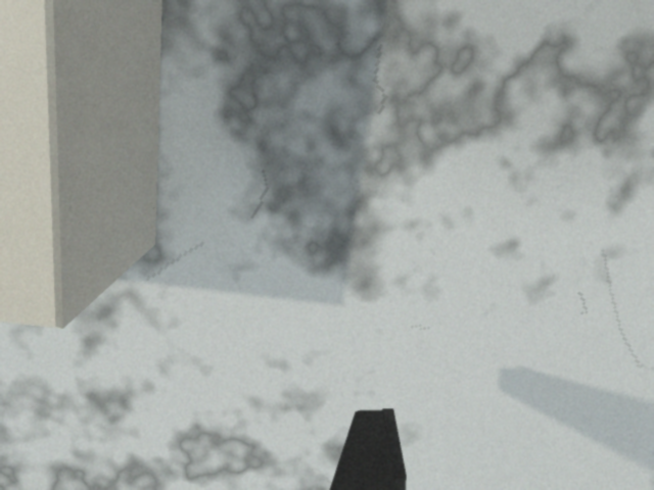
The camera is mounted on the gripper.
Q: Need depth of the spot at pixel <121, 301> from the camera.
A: Roughly 13.7cm from the viewpoint.
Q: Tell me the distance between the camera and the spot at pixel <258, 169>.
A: 12.7cm, roughly.
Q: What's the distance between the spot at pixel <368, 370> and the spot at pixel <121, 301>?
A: Just about 7.0cm.
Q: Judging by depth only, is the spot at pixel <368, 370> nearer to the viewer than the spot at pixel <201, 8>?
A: No.
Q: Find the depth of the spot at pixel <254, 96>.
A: I'd say 12.1cm.
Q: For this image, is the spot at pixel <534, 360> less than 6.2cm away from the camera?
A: No.
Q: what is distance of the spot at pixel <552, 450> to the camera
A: About 15.1cm from the camera.
